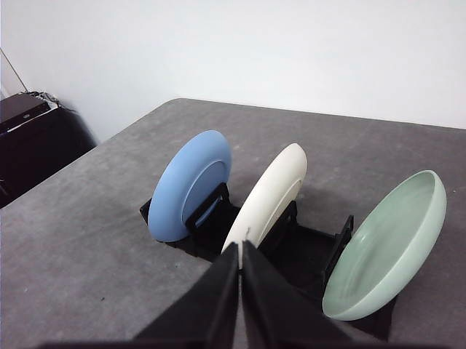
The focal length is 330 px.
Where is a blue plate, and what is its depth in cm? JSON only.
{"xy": [201, 165], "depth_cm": 47.8}
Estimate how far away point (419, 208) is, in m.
0.378
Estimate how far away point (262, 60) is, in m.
0.841
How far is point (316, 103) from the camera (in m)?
0.827
